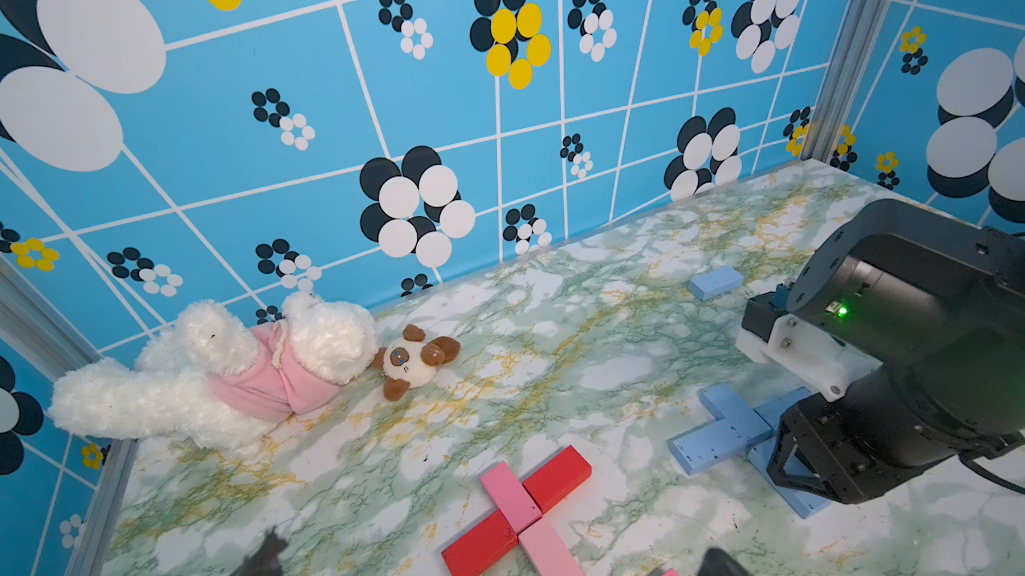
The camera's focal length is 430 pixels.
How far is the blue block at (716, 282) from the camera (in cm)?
56.2
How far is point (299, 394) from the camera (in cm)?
44.1
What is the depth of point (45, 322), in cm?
49.8
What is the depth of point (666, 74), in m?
0.631
